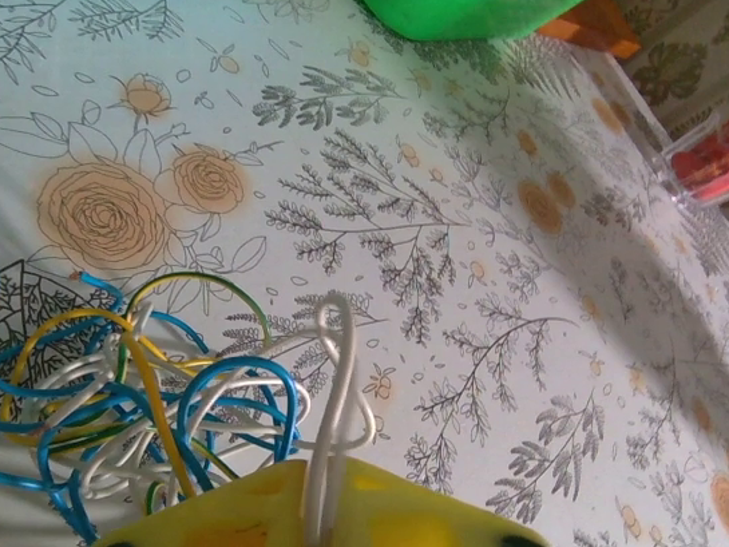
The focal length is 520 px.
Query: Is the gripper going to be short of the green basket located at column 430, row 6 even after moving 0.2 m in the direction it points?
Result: Yes.
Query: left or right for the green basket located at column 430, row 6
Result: I'd say right.
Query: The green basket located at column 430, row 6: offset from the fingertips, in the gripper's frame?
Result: It's 0.064 m right, 0.090 m up and 0.254 m forward in the gripper's frame.
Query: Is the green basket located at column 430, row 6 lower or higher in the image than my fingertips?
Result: In the image, the green basket located at column 430, row 6 appears higher than the fingertips.
